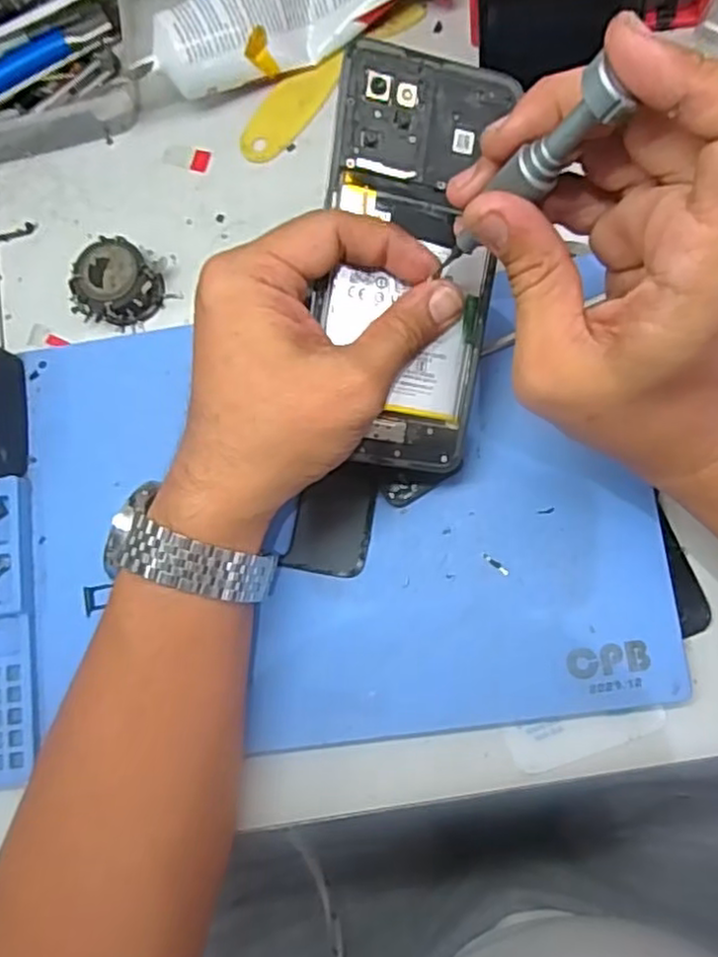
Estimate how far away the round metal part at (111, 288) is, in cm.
36.4
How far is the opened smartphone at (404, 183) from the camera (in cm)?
29.3
